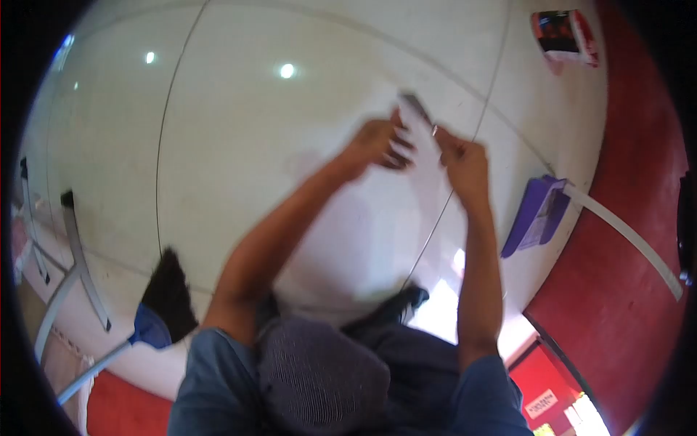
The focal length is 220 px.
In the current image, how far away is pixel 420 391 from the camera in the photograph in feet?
1.050

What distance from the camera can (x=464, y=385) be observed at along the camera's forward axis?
0.234m

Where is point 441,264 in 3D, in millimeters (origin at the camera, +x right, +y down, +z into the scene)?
(229, 98, 554)

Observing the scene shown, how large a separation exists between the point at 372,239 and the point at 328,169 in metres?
0.233

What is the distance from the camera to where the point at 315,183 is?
28.2 cm

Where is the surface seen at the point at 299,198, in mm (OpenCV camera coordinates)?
(-72, -38, 286)

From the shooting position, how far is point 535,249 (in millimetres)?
724

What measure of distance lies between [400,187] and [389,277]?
0.237 meters

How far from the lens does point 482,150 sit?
0.257 metres

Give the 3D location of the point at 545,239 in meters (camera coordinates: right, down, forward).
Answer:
(0.837, 0.054, 0.714)

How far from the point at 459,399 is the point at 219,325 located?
34.5 centimetres

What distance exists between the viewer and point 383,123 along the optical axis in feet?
0.900

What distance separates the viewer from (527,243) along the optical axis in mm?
675

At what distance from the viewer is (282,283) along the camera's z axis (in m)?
0.482

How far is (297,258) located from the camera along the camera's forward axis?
0.466 metres
